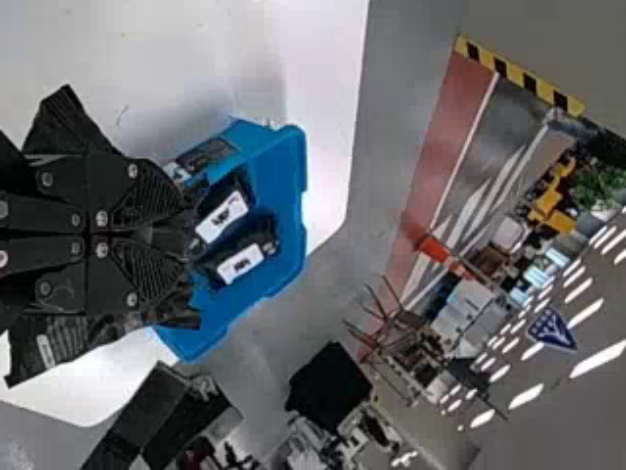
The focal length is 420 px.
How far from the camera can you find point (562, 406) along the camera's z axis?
16.737 ft

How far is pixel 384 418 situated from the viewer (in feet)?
24.562

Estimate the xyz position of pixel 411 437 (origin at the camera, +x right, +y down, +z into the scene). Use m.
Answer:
(1.692, 3.477, 7.215)

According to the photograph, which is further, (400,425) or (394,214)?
(400,425)

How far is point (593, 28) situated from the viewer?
189.5 centimetres

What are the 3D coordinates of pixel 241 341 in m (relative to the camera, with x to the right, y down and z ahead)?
(-0.507, 0.758, 3.013)

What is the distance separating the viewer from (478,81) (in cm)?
315.5

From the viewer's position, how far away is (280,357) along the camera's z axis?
155.45 inches

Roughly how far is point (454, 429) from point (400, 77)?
6.783 metres

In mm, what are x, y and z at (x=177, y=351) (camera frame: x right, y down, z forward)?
(-180, 154, 561)

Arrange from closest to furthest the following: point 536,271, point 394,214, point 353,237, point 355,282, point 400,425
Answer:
point 353,237 < point 394,214 < point 355,282 < point 400,425 < point 536,271

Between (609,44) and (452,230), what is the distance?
409.4 cm

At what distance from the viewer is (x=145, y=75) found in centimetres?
36.2

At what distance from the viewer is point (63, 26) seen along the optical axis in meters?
0.294

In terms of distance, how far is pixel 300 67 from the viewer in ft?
1.627

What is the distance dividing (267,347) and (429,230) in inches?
98.02

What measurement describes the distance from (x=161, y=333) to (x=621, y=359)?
19.170ft

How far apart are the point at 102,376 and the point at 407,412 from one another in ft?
25.459

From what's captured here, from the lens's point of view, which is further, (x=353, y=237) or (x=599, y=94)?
(x=353, y=237)

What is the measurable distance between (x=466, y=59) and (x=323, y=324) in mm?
2701

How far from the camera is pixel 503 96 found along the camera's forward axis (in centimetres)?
379.5

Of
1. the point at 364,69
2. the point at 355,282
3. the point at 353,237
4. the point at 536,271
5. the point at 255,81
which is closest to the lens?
the point at 255,81
